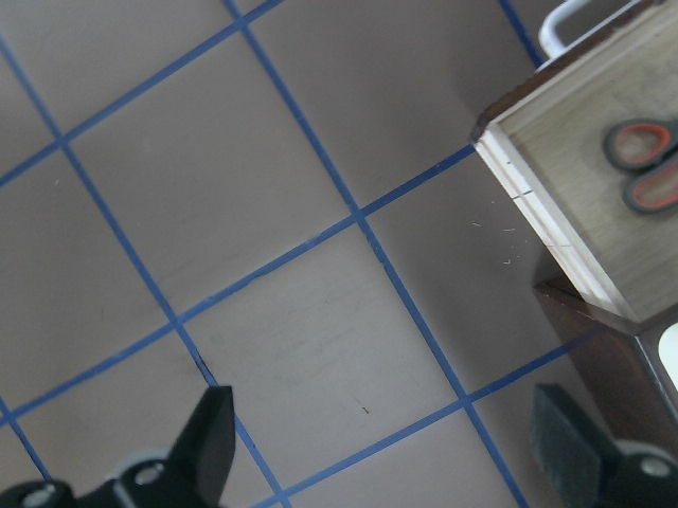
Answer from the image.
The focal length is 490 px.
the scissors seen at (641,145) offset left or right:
right by 23.1 centimetres
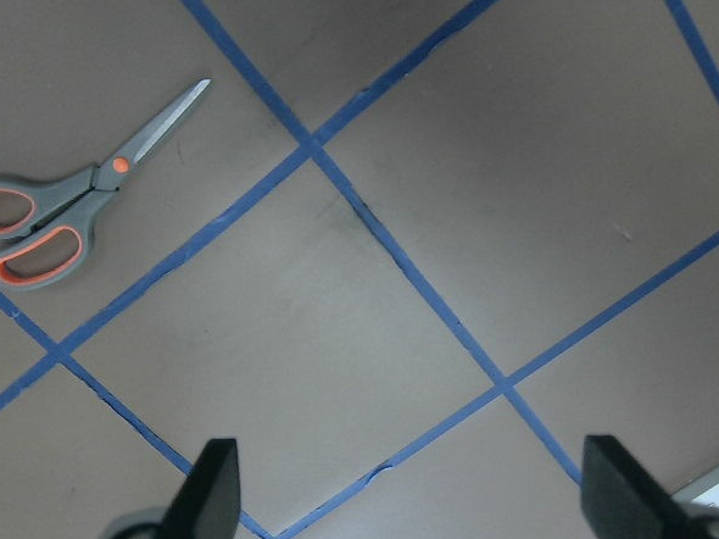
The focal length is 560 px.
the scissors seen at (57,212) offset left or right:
left by 20.6 centimetres
